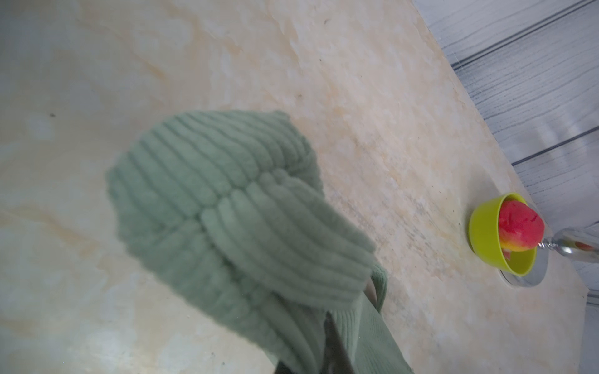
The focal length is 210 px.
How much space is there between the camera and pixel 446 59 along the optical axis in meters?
0.360

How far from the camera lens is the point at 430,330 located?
0.280 meters

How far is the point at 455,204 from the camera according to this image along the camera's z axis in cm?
33.1

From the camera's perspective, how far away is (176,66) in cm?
18.2

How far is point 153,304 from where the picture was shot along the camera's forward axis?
0.519ft

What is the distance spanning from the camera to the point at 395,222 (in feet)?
0.897

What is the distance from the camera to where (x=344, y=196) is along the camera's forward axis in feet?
0.799

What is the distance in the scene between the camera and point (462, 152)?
35.5 cm

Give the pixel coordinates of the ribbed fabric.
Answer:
[210, 194]

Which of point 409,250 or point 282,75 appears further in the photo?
point 409,250

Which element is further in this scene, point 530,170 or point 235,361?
point 530,170

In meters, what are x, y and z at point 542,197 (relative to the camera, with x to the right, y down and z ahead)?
(0.501, -0.003, 0.444)

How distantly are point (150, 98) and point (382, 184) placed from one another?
25.5 centimetres

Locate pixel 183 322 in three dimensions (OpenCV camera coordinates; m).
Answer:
(-0.097, 0.092, 0.165)

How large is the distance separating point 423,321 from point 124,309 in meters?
0.320

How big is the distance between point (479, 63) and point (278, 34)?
13.32 inches

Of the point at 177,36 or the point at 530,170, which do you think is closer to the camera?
the point at 177,36

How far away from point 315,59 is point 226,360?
0.299 m
